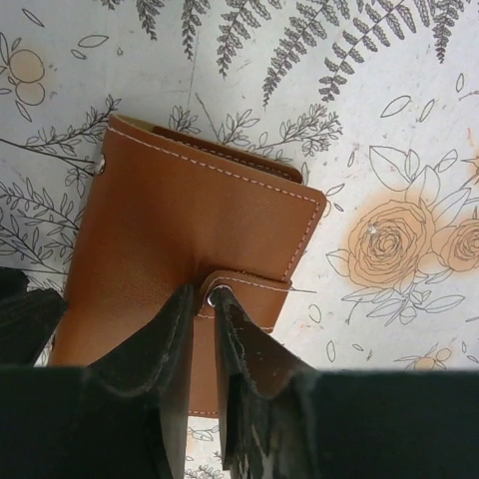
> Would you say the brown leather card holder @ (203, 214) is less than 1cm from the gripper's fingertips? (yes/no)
no
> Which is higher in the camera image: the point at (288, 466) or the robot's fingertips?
the robot's fingertips
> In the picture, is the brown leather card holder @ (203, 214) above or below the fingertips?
above
